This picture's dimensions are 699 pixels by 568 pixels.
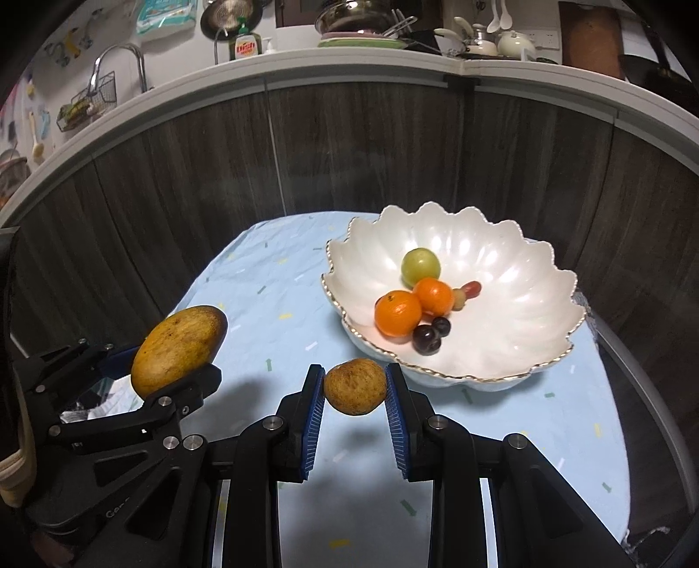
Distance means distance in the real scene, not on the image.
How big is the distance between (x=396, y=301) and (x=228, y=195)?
0.432 m

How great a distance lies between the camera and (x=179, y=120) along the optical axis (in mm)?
338

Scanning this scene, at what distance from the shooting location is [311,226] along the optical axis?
460 mm

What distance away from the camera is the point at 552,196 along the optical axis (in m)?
0.360

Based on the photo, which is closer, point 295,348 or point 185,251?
point 295,348

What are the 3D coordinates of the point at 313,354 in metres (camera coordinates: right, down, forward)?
(-0.040, 0.054, 0.266)

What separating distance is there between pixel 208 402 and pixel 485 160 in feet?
2.174

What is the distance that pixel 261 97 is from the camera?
37.2 cm

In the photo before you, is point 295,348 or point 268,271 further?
point 268,271

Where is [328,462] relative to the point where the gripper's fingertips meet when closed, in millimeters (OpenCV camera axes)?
(-21, 90, 55)

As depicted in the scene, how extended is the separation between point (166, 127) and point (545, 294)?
0.666m

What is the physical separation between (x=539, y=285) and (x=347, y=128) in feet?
1.475

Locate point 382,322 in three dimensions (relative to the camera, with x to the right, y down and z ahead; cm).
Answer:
(2.6, 2.0, 25.0)

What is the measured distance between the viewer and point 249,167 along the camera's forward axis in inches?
17.96

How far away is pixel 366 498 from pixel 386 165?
1.946 ft

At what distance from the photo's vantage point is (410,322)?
24.2 centimetres

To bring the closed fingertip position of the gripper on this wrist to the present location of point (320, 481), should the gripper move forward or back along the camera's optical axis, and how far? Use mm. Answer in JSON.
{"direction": "forward", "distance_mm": 42}

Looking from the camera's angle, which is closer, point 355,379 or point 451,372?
point 355,379

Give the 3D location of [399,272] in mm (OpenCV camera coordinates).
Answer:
(58, -36, 342)

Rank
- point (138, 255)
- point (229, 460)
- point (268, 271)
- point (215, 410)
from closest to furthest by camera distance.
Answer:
point (229, 460) < point (215, 410) < point (268, 271) < point (138, 255)

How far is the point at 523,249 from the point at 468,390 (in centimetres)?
20.6

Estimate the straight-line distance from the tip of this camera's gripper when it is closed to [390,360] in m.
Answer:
0.075

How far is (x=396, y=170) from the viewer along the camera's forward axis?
0.558 m

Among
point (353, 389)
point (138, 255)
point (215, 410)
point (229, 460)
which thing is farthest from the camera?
point (138, 255)

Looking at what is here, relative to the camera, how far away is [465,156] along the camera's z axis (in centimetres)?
55.5

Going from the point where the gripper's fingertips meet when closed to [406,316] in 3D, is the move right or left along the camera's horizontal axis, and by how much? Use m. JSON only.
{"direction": "right", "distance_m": 0.046}

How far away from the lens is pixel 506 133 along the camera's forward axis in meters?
0.402
